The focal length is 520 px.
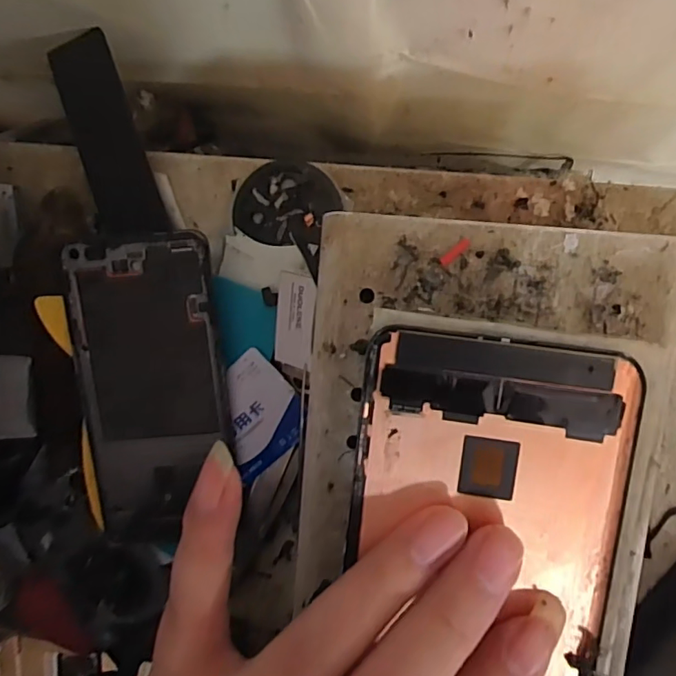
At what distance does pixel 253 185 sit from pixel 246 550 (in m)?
0.196

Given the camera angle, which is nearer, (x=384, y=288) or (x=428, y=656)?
(x=428, y=656)

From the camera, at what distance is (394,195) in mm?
268

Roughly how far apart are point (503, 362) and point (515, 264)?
62 millimetres

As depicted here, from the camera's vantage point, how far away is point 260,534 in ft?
0.946

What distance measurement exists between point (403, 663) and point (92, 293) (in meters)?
0.218

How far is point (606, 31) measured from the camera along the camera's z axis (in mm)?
224

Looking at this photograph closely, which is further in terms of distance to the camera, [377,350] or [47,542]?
[47,542]

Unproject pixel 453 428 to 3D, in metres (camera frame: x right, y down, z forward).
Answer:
(0.033, 0.026, 0.147)

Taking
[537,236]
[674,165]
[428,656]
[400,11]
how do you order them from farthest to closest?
1. [674,165]
2. [400,11]
3. [537,236]
4. [428,656]

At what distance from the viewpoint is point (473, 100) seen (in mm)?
329

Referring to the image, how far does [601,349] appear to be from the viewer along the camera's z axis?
13.8 cm

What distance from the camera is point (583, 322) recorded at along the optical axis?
18.9 cm

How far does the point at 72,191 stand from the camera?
0.286 m

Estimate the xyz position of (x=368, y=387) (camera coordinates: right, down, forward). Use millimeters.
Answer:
(9, 14, 148)

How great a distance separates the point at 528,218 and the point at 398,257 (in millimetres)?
99

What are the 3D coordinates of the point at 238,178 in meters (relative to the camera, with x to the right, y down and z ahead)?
(-0.053, -0.086, 0.279)

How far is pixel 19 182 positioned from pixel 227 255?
14.2 centimetres

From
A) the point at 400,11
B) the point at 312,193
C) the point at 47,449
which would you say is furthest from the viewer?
the point at 47,449

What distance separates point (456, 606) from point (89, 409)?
216mm

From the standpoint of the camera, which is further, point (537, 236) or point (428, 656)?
point (537, 236)

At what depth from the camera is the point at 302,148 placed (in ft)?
1.294

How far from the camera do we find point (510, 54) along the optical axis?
0.251 metres
